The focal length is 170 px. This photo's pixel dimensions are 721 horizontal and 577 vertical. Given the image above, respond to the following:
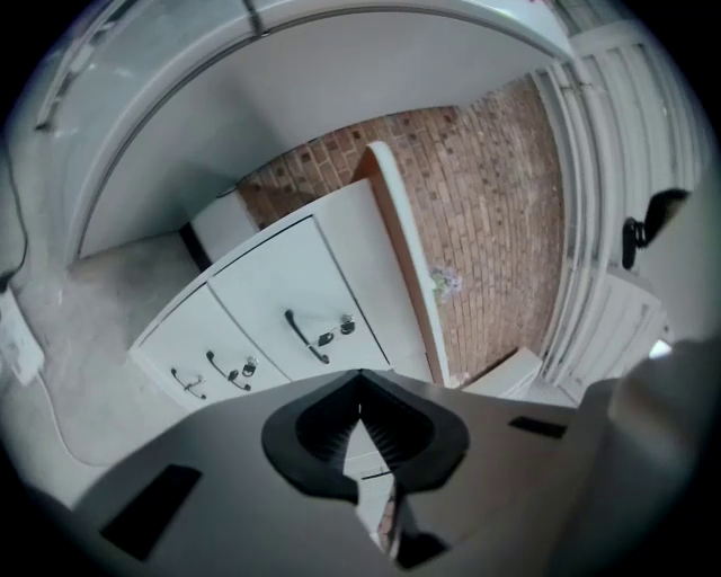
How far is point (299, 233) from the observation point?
203 mm

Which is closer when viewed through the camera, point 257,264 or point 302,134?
point 257,264

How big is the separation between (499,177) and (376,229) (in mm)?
1074

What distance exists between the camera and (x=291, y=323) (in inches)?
9.21

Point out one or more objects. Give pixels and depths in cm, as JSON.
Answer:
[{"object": "brick wall", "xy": [496, 214], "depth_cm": 79.3}]

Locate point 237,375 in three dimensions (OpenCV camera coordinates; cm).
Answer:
(-24.2, 17.6, 27.0)

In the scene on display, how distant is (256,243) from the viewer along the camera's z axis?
0.649 ft

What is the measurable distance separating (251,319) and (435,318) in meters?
0.268

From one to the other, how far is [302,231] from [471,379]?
6.430ft

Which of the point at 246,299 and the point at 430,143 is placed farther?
the point at 430,143

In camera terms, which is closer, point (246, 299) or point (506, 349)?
point (246, 299)

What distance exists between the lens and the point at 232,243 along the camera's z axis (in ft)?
2.137

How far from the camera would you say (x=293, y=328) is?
0.237m

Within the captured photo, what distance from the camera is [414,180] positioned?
683 millimetres

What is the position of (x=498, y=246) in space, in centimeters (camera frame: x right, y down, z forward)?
(86.0, -25.3, 87.4)

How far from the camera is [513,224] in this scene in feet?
2.733

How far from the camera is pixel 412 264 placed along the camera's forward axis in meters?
0.181

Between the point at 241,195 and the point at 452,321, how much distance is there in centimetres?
136.4
